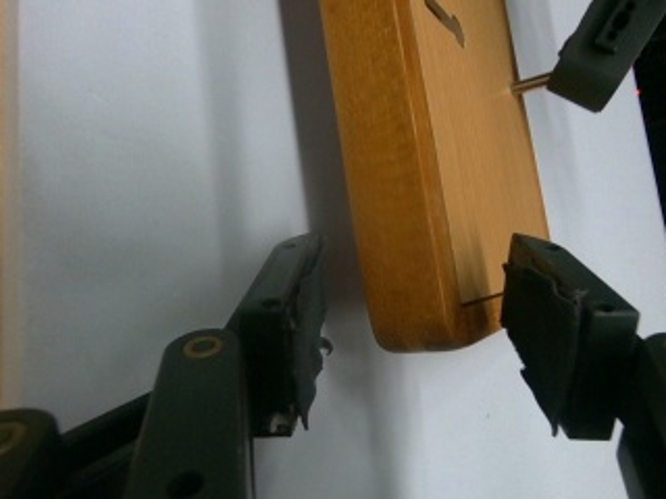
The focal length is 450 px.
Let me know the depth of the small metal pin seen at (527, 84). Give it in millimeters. 176 mm
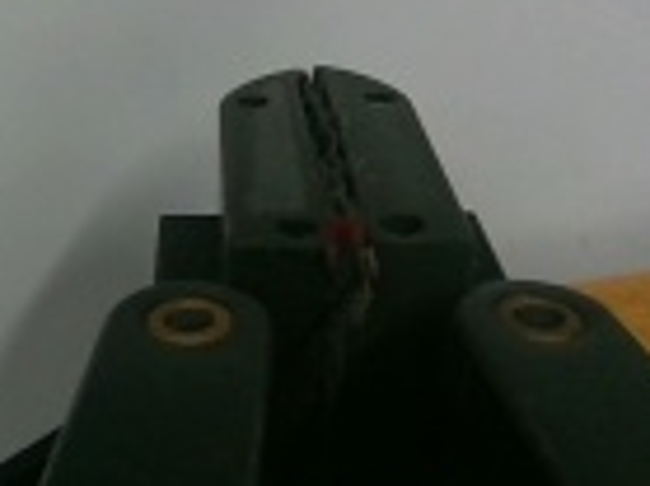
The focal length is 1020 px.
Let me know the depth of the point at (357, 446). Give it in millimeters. 80 mm
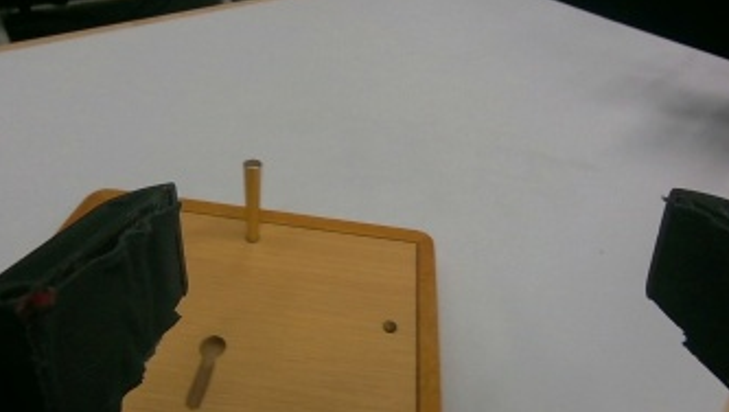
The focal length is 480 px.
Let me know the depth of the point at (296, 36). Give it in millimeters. 454 mm
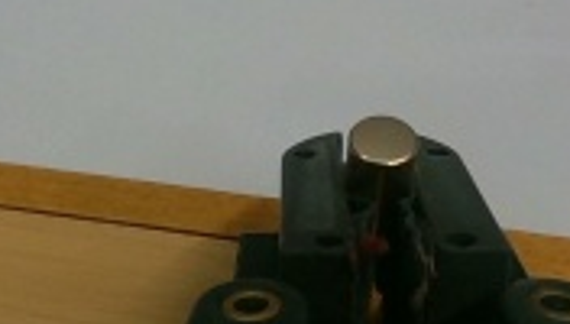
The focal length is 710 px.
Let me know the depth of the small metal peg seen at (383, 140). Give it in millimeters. 86 mm
